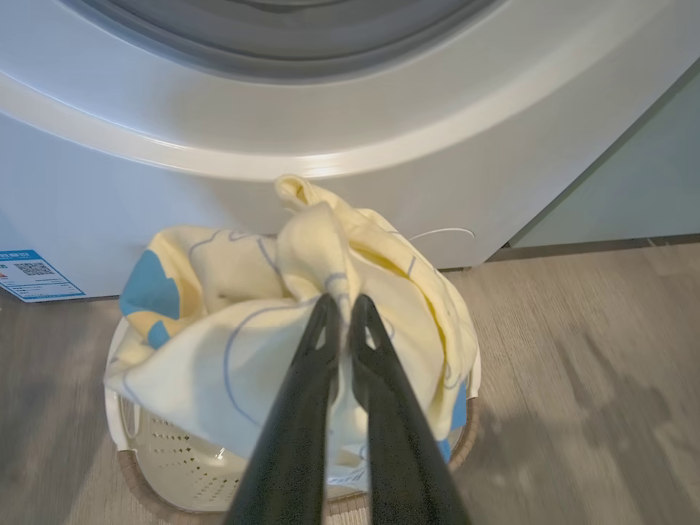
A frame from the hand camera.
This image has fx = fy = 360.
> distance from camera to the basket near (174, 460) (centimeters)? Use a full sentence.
The scene depth at the basket near (174, 460) is 32.3 centimeters.
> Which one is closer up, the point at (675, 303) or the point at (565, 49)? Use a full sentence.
The nearer to the camera, of the point at (675, 303) and the point at (565, 49), is the point at (565, 49).
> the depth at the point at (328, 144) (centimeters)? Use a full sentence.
The scene depth at the point at (328, 144) is 28.5 centimeters.
